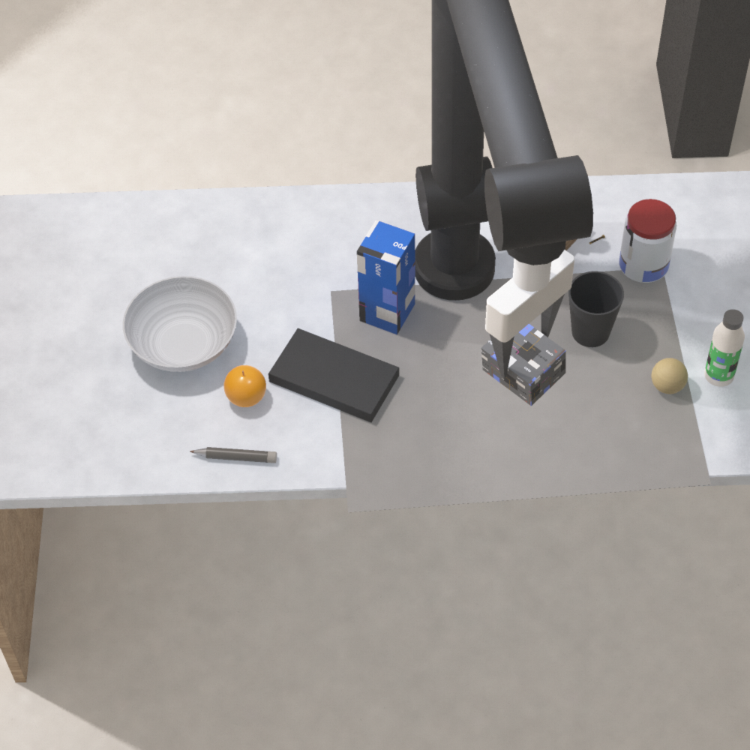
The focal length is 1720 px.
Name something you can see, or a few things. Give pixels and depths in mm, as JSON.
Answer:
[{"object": "cup", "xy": [594, 307], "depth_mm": 2784}]

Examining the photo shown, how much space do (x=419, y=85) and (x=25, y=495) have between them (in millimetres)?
1717

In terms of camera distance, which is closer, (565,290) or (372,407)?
(565,290)

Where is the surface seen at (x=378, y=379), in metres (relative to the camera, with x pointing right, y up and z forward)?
(0.005, -0.008, 2.713)

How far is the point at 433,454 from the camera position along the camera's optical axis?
2658mm

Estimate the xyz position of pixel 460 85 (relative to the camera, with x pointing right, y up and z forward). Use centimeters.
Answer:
(12.3, 41.7, 247.5)

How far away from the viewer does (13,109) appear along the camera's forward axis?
3.957 metres

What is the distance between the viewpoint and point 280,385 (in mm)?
2733

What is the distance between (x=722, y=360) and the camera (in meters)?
2.666

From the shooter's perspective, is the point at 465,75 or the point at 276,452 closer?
the point at 465,75

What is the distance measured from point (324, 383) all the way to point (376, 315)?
0.498 ft

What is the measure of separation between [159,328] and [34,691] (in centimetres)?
76.8

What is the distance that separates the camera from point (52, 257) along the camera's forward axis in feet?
9.517

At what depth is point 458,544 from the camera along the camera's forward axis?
3.275 metres

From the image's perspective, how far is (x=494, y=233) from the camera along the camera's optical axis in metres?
2.124

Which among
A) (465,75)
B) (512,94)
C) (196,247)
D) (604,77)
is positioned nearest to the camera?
(512,94)

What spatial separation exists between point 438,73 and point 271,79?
5.169 feet

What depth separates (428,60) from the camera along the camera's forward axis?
13.205ft
